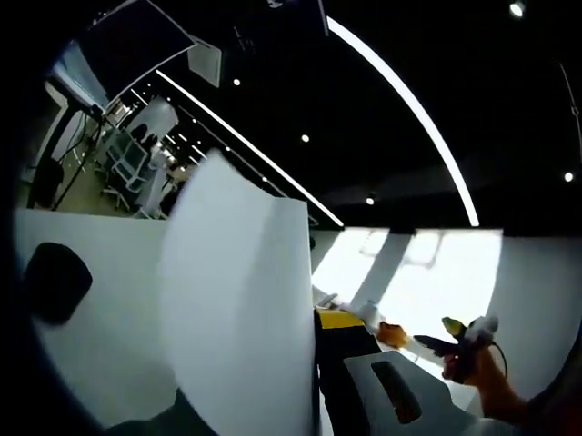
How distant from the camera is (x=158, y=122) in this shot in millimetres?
3844

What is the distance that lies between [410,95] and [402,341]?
2120 millimetres

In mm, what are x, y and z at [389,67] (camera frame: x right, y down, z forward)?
(659, -1221, 1082)

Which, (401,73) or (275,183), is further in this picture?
(275,183)

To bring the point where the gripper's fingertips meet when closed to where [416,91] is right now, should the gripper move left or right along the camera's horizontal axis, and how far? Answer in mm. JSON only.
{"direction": "right", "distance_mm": 1111}

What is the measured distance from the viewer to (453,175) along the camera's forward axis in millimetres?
1552

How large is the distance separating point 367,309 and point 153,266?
101.28 inches

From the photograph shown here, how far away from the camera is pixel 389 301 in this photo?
2.686m

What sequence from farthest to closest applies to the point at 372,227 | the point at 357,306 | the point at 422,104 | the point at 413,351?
the point at 372,227 → the point at 357,306 → the point at 413,351 → the point at 422,104

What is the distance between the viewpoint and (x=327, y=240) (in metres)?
5.532

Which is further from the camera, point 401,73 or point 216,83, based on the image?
point 216,83

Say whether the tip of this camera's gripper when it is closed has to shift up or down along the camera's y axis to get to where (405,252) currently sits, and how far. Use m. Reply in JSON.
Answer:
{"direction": "down", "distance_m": 0.554}

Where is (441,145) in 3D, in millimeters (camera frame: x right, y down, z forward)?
(1257, -688, 1389)

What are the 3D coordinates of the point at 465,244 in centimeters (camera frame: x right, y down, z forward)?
(236.9, 39.3, 215.4)

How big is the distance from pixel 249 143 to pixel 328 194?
7.170 ft

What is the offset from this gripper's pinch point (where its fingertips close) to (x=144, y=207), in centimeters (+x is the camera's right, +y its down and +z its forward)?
(-114.9, -12.9, 85.4)

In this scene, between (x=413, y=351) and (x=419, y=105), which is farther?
(x=413, y=351)

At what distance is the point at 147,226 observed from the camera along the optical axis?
1.294ft

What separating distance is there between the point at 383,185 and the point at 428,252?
4.506 feet

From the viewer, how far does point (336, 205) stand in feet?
15.016

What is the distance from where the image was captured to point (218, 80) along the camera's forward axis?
2.223 metres

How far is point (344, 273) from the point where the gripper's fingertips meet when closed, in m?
4.156

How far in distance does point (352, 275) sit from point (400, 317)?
1568 mm

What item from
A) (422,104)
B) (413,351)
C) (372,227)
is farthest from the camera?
(372,227)

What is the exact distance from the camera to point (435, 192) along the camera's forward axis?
2430 mm

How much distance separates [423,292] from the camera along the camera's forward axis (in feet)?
7.575

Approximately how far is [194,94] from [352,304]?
5.775m
